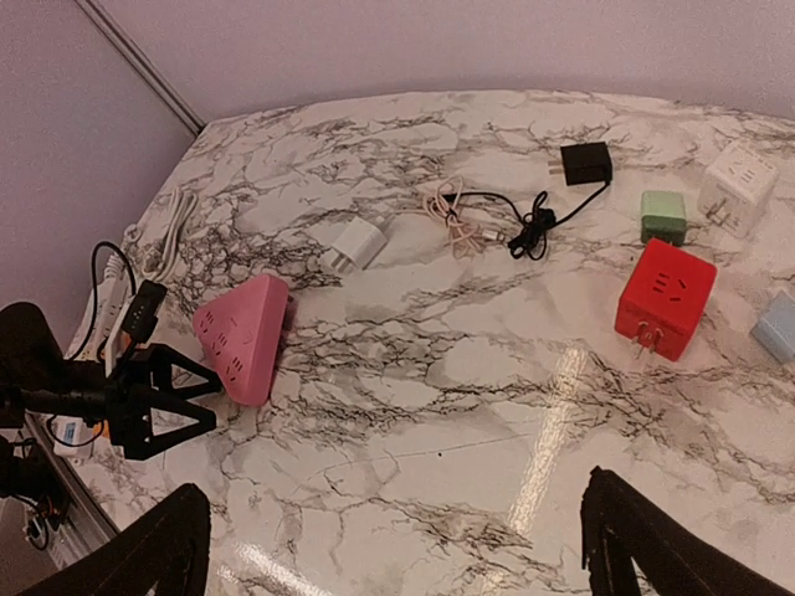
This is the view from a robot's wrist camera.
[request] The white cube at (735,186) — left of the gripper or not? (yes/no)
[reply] No.
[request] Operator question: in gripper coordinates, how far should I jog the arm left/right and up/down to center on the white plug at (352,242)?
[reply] 35 mm to the left and 55 mm down.
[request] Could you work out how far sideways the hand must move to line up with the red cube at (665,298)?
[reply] 190 mm to the right.
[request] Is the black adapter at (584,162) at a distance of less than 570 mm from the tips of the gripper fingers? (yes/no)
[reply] Yes.
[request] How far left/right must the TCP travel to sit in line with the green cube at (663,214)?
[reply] 238 mm to the right.
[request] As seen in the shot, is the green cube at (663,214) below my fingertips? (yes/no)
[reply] No.
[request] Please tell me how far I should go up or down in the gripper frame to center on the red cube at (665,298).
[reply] 25 mm down.
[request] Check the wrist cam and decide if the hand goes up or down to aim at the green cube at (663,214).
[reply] Up.
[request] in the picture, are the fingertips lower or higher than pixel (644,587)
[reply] Higher.
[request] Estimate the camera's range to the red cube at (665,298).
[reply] Approx. 252 mm.
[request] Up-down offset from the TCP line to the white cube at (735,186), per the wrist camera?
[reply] 52 mm up.
